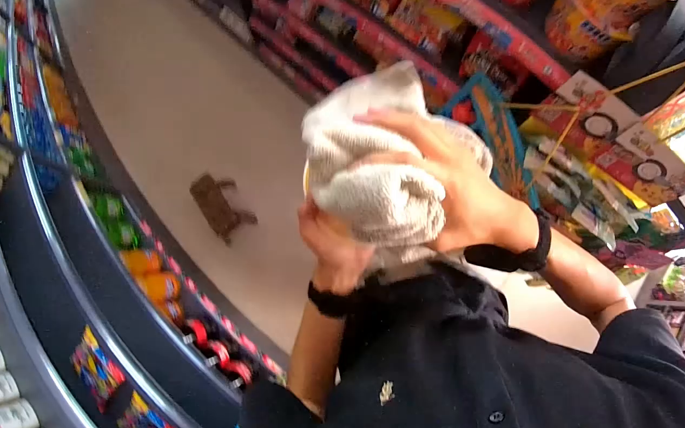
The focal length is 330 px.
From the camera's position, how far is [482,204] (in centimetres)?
27.5

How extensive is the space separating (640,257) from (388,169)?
0.720 metres

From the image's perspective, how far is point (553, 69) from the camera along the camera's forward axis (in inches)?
16.20

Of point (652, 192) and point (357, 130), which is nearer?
point (357, 130)

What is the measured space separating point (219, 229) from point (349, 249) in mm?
1175

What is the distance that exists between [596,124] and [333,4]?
26.22 inches

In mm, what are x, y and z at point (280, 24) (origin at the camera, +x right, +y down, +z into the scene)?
(-275, -718, 1133)

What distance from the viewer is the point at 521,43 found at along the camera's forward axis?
0.415m

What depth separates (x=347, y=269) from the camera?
40.8 cm

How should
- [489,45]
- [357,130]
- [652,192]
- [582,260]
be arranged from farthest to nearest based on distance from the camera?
[489,45] → [652,192] → [582,260] → [357,130]

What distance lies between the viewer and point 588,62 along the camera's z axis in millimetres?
379

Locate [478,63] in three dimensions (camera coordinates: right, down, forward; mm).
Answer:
(281, -321, 613)

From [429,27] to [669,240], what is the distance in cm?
71.4

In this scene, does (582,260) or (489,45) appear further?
(489,45)

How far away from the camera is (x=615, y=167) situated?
422mm

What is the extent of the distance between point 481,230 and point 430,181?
8.7cm

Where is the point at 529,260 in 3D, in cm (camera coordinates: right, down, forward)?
(18.8, 5.2, 29.9)

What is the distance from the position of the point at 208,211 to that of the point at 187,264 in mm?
289

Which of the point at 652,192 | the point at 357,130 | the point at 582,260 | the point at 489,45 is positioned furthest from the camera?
the point at 489,45

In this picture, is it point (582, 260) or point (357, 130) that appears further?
point (582, 260)

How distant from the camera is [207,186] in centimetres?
135.0

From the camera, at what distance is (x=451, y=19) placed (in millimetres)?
575

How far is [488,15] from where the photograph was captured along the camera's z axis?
424mm
